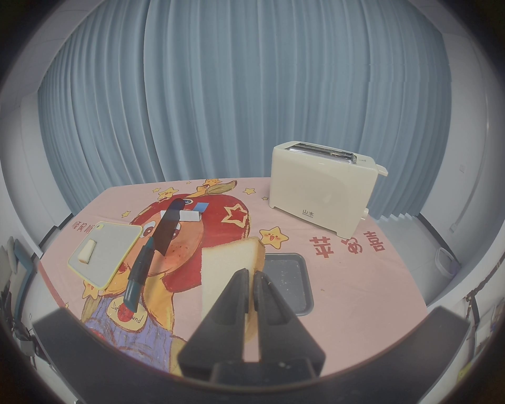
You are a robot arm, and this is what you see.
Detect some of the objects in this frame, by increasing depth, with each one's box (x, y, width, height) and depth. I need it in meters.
1. gray rectangular tray: [263, 253, 51, 63]; 0.214 m
2. black kitchen knife: [124, 198, 61, 114]; 0.233 m
3. white toaster: [269, 141, 119, 98]; 0.237 m

